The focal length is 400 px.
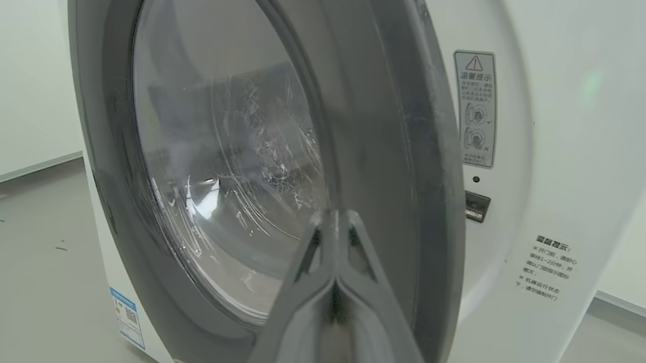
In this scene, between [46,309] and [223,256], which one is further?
[46,309]

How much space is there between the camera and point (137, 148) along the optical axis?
426 mm

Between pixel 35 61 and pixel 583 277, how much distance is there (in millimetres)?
1126

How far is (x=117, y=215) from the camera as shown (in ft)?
1.469

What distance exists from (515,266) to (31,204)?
1144mm

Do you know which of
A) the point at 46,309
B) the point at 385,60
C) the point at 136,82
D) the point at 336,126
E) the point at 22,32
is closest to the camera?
the point at 385,60

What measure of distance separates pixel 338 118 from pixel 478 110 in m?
0.131

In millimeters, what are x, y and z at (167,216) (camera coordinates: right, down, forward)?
(-172, 38, 440)

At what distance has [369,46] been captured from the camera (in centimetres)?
15.2

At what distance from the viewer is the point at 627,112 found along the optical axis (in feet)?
0.701

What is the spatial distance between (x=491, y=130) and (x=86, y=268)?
0.851 m

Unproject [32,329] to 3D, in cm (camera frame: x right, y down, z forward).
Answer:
(-50.2, 25.5, 67.1)

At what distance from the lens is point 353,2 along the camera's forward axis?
15.1 cm

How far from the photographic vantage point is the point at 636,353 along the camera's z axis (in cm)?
78.7

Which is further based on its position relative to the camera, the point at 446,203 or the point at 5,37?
the point at 5,37

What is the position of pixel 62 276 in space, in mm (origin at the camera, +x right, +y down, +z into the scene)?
(-527, 193, 794)

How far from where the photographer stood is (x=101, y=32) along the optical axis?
0.371 m

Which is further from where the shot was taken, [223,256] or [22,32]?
[22,32]

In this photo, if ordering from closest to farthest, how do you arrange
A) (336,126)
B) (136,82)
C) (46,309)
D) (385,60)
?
(385,60) → (336,126) → (136,82) → (46,309)

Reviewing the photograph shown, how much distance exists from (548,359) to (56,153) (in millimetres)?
1158

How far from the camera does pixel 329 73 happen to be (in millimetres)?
173

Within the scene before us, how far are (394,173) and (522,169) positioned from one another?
141 mm

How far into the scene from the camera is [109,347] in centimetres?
65.8
